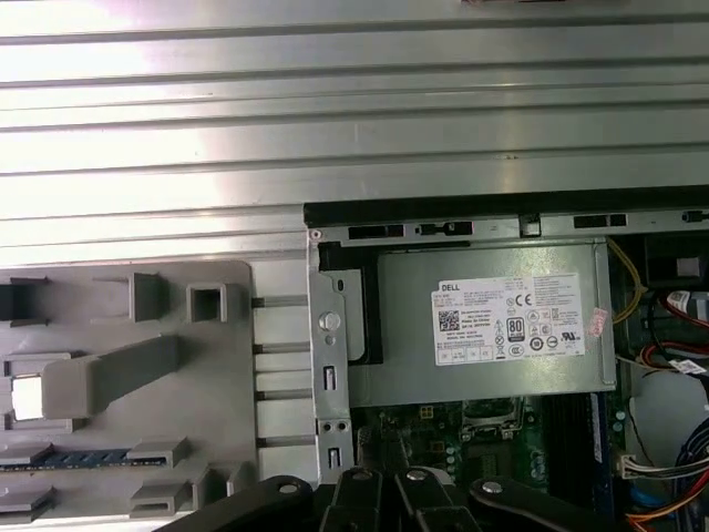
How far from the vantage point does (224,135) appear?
38.1 cm

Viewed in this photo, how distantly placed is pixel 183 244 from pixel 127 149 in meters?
0.097

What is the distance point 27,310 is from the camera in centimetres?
36.4

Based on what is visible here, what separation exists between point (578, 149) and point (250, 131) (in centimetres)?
29.1

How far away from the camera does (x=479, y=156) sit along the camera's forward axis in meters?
0.386

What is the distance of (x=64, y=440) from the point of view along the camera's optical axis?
361mm

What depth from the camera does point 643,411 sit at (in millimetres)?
375

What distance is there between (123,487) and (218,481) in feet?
0.275

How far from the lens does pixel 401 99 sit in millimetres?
386

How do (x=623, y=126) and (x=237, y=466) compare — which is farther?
(x=623, y=126)

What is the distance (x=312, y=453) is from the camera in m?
0.373

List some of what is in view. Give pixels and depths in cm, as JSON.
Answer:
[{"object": "cpu", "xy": [24, 397], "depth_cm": 34.9}, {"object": "memory stick", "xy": [83, 457], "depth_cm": 35.1}]

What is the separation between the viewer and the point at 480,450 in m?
0.359

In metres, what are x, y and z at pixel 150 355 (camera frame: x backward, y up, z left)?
(-0.316, -0.061, 0.149)

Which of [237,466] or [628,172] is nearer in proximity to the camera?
[237,466]

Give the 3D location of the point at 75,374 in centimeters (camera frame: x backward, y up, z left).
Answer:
(-22.8, -5.4, 14.6)

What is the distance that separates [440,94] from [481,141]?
5.5 cm
